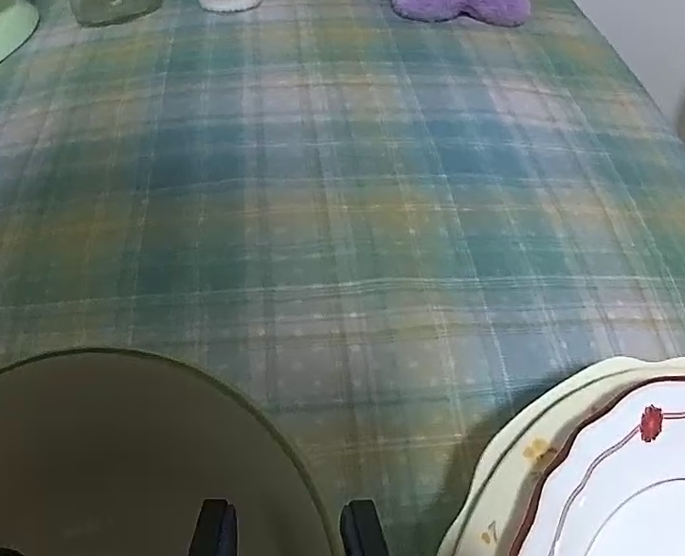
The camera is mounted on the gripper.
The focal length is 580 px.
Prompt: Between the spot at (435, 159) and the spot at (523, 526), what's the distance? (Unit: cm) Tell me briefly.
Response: About 22.6cm.

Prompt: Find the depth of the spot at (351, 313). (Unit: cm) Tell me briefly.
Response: Approximately 26.3cm.

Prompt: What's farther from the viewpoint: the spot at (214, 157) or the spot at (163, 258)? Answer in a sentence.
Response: I think the spot at (214, 157).

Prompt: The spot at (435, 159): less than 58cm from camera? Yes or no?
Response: yes

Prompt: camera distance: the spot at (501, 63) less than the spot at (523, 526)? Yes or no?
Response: no

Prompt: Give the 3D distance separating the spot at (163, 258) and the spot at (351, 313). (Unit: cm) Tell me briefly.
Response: 9.6cm

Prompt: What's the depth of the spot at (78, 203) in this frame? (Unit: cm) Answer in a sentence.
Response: The camera is 30.0cm from the spot at (78, 203).

